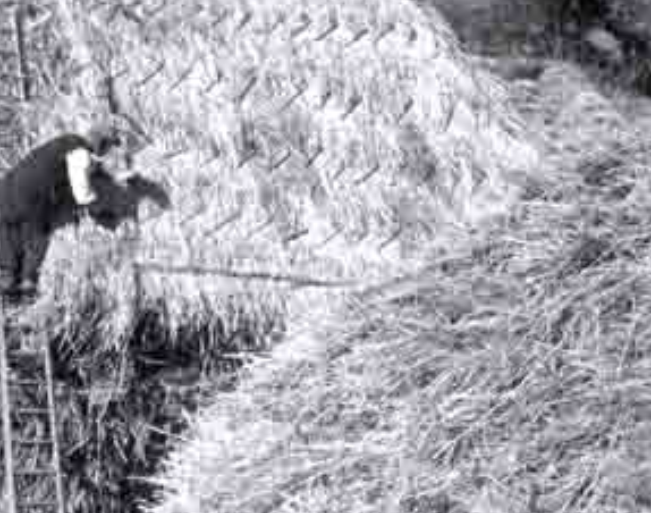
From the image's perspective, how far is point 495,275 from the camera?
8.37 metres

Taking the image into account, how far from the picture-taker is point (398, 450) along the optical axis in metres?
7.83

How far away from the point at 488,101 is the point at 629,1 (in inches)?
880

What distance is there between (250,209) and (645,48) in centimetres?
2470

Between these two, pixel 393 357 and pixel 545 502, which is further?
pixel 393 357

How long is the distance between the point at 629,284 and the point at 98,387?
498 centimetres

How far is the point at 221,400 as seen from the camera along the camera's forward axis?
997 centimetres

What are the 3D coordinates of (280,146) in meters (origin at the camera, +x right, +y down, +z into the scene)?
(-0.35, -0.85, 13.63)

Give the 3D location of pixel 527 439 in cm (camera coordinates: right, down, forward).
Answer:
(84, 76, 739)

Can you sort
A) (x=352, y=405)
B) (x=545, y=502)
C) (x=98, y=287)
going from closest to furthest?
1. (x=545, y=502)
2. (x=352, y=405)
3. (x=98, y=287)

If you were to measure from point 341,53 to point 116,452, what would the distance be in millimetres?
4546

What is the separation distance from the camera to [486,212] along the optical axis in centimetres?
908

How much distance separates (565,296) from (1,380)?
465cm

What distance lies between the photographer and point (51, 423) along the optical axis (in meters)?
11.2

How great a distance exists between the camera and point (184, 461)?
9542 mm

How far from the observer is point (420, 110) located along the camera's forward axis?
14773 millimetres

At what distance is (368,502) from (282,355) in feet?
6.22

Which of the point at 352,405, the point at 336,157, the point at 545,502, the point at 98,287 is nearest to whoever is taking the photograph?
the point at 545,502

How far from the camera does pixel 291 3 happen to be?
15.0 meters

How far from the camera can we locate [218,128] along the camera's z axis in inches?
529

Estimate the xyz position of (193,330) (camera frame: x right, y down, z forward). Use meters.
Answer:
(-0.89, 0.50, 11.98)

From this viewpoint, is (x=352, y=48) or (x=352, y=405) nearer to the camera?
(x=352, y=405)

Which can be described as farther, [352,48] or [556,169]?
[352,48]
